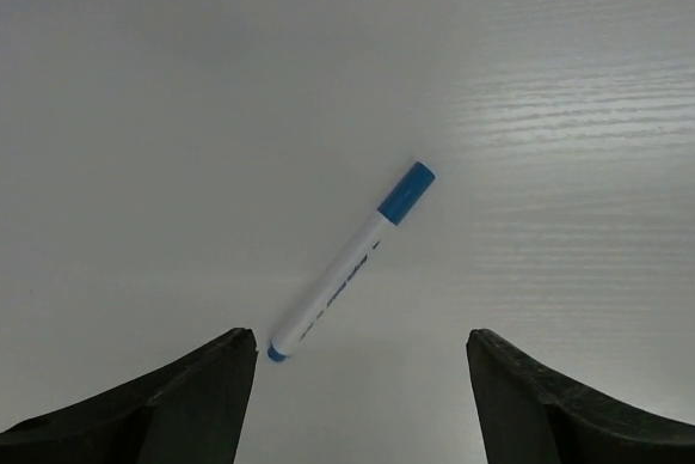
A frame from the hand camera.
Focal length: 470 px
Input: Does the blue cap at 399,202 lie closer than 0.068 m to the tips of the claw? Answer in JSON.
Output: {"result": false}
